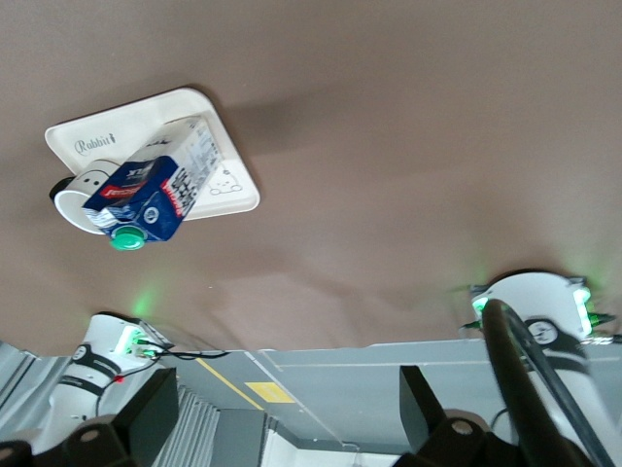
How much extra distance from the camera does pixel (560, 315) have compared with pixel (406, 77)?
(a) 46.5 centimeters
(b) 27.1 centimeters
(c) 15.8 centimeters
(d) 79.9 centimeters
c
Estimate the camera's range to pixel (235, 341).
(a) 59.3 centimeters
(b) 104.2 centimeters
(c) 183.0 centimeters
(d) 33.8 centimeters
b
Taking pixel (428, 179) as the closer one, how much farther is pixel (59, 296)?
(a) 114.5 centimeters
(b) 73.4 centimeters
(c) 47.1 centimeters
c
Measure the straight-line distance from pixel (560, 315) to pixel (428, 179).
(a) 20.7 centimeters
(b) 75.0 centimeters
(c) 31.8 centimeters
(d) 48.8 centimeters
c
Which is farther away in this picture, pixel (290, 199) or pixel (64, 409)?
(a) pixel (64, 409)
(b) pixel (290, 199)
a
